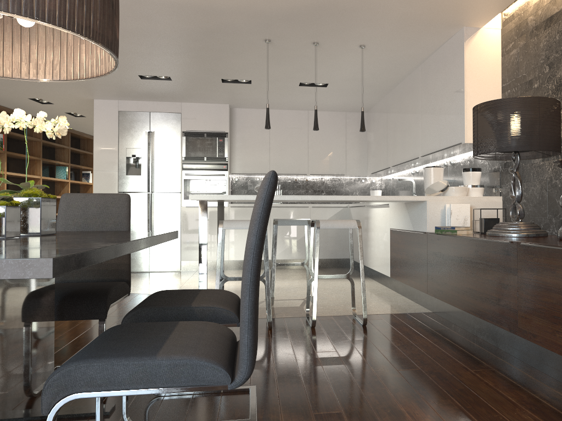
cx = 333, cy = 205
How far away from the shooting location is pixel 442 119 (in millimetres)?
4753

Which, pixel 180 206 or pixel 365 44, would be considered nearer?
pixel 365 44

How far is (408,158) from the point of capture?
19.0 ft

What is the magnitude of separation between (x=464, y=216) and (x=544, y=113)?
1.19m

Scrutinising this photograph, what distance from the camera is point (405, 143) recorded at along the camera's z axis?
5875 millimetres

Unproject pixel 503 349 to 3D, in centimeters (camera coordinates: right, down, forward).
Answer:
(104, 89, 297)

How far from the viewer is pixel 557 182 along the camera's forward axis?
138 inches

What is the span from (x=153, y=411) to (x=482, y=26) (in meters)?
3.90

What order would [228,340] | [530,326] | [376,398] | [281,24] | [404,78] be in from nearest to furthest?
[228,340] < [376,398] < [530,326] < [281,24] < [404,78]

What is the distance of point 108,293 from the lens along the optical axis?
2269mm

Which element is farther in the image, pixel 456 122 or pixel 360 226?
pixel 456 122

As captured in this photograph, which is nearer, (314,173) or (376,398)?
(376,398)

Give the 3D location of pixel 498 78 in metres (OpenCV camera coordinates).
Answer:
(1.47, -1.14, 4.30)

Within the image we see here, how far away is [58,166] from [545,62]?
8.81m

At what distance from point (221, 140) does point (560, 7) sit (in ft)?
16.5

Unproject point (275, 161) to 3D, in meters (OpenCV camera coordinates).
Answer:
(-0.92, -0.69, 7.62)

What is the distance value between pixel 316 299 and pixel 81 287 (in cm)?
165

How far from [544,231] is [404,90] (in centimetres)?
311

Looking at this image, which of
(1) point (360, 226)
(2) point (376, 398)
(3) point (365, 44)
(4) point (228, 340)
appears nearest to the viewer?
(4) point (228, 340)

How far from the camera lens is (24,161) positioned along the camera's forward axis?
8357 mm

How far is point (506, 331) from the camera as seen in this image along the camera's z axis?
2935mm

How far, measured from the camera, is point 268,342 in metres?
3.16

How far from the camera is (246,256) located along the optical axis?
1275 mm
